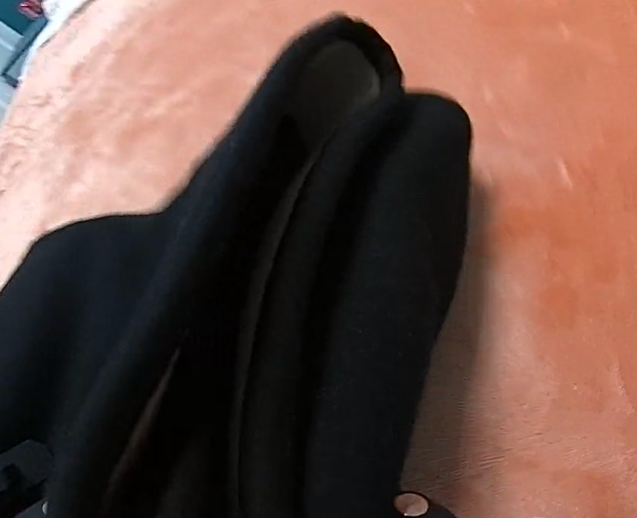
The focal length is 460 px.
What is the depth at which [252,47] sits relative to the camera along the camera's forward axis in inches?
13.10

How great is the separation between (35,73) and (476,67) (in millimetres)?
984

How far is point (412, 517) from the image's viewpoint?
0.251 ft

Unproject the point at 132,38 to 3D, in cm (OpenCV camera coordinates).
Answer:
(-23.3, -30.1, 52.5)

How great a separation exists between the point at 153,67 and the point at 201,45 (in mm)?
73

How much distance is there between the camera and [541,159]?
17.3cm

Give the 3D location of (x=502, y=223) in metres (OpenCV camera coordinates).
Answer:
(0.073, -0.015, 0.170)

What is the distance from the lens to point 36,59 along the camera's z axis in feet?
2.98

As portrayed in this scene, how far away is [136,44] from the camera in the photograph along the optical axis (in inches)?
19.80

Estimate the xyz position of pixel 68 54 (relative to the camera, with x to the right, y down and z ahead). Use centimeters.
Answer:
(-44.5, -39.9, 70.4)

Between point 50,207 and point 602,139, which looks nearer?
point 602,139

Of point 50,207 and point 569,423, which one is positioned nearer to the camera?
point 569,423

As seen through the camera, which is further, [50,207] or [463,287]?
[50,207]

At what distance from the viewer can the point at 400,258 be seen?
0.11 metres

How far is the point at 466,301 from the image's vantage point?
0.16 m

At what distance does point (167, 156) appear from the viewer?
12.72 inches

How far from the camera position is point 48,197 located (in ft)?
1.40

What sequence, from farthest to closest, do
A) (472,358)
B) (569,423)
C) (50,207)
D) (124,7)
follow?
(124,7) > (50,207) > (472,358) > (569,423)

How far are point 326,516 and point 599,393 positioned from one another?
4.01 inches

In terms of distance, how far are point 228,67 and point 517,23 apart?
8.75 inches

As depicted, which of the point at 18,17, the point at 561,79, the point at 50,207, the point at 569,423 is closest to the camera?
the point at 569,423

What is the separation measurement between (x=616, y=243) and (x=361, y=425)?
122mm

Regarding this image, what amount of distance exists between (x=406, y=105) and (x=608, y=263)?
9.0cm
